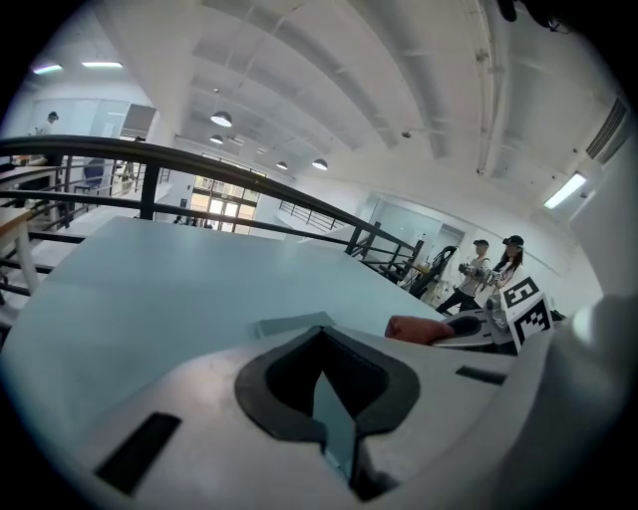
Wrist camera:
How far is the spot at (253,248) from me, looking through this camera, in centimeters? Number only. 52.6
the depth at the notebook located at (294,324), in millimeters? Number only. 251
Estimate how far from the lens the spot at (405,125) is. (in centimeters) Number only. 260.6
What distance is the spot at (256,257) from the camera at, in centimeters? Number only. 46.8
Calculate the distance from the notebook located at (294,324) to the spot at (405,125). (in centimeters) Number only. 439.4
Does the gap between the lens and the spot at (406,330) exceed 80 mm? yes
